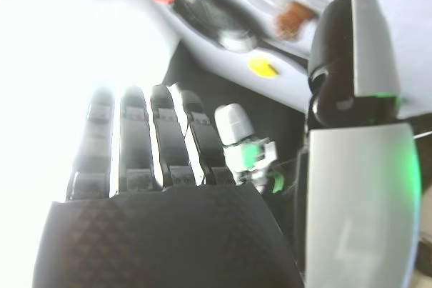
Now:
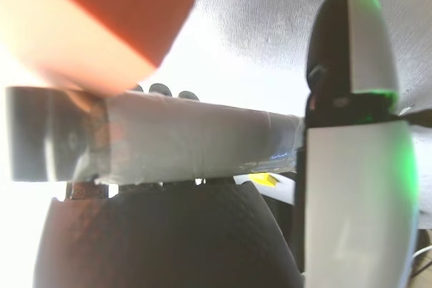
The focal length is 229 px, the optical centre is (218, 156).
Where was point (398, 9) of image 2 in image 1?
out of view
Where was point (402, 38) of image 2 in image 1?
out of view
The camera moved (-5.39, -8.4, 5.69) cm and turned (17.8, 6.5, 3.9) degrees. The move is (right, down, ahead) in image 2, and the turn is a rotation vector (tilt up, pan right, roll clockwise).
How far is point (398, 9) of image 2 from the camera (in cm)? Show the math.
In image 1: out of view, so can't triangulate
Estimated depth ≈ 10.0 cm
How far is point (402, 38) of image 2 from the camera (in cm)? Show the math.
In image 1: out of view, so can't triangulate
Estimated depth ≈ 11.1 cm
